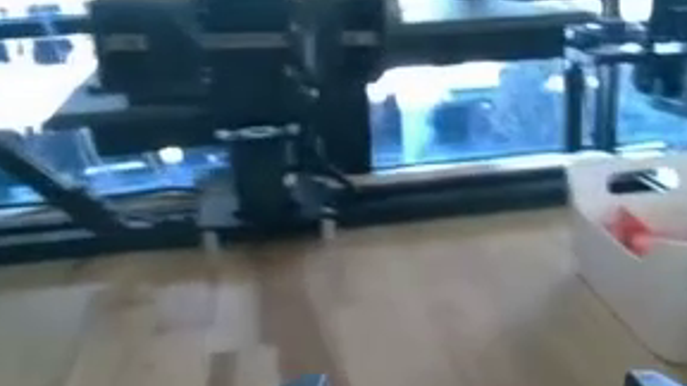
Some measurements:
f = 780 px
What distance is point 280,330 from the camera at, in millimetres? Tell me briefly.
In camera coordinates, point 280,330 has a depth of 547 millimetres.
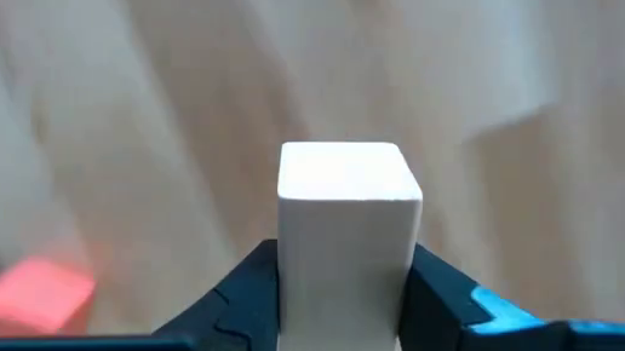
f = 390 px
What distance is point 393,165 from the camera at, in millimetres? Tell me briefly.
In camera coordinates, point 393,165 has a depth of 90 millimetres.
